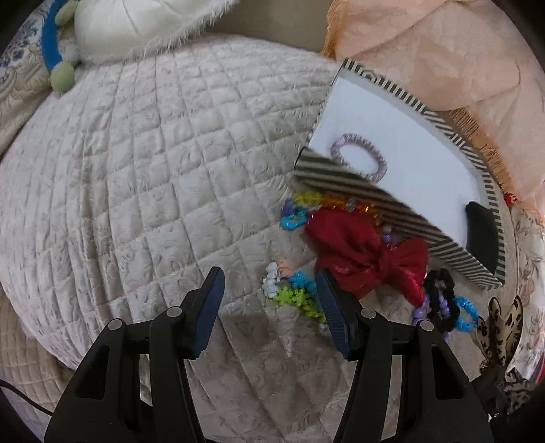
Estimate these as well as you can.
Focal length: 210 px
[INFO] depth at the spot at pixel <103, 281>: 11.5 centimetres
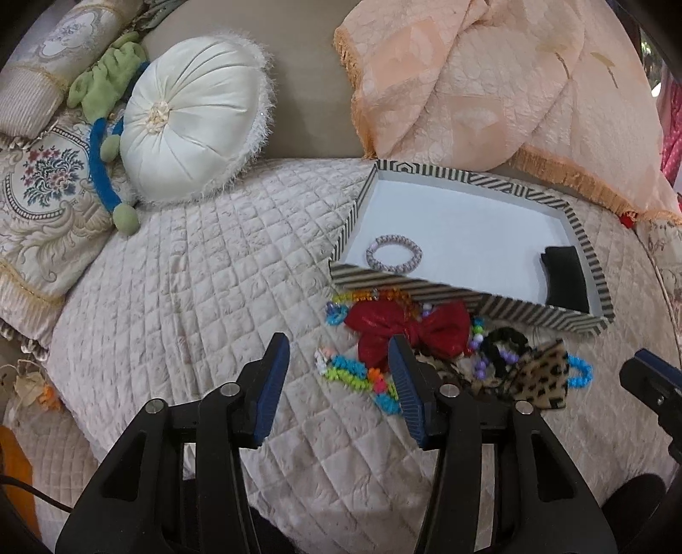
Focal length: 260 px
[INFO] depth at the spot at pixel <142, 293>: 29.8 centimetres
